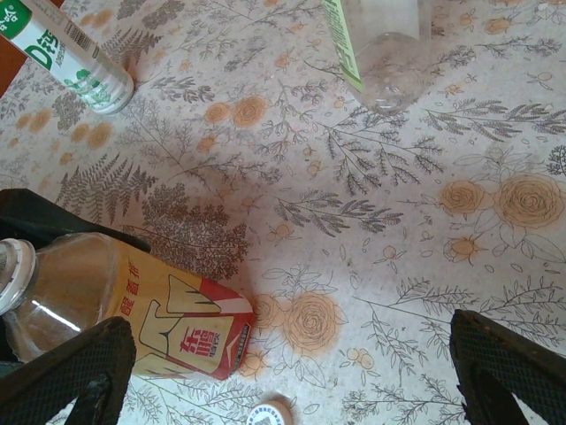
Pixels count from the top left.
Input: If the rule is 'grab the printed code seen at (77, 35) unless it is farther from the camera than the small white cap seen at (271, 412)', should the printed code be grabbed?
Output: no
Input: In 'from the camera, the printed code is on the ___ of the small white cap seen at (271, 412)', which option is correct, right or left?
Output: left
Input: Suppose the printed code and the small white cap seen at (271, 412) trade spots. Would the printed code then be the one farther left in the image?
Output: no
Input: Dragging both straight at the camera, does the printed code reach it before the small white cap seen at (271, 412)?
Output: no
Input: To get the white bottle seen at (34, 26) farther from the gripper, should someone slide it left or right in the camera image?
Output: left
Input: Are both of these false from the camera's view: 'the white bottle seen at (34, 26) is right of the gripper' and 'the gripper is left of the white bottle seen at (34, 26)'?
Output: yes
